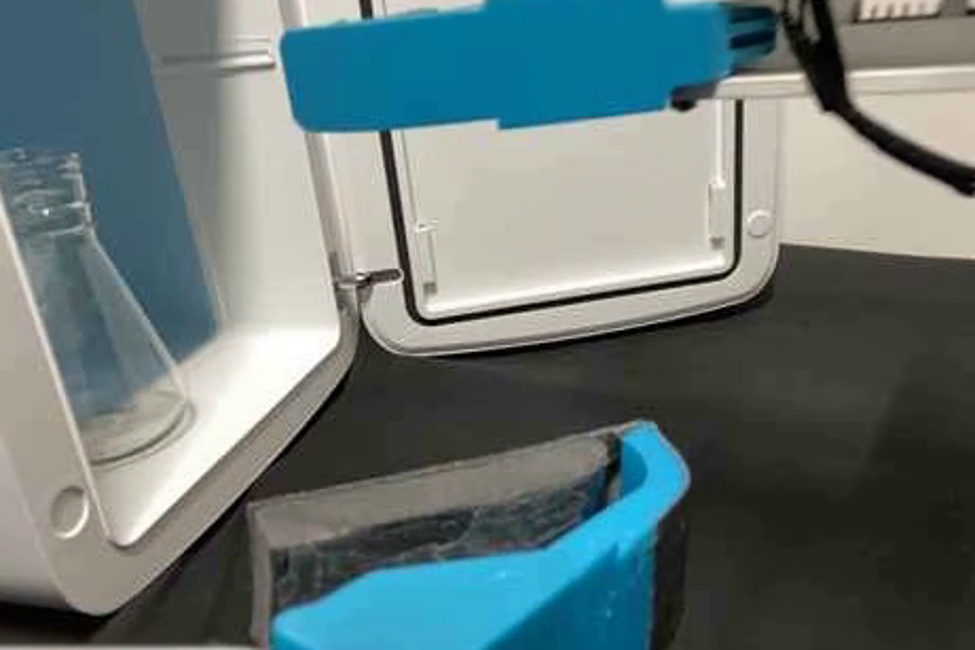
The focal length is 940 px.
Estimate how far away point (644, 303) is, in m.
0.58
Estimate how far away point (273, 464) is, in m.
0.48
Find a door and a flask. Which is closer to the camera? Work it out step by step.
Door: at (565, 164), depth ≈ 55.3 cm
Flask: at (89, 322), depth ≈ 42.7 cm
Comparison: 42.7 < 55.3
Answer: flask
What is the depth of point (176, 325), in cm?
53.8
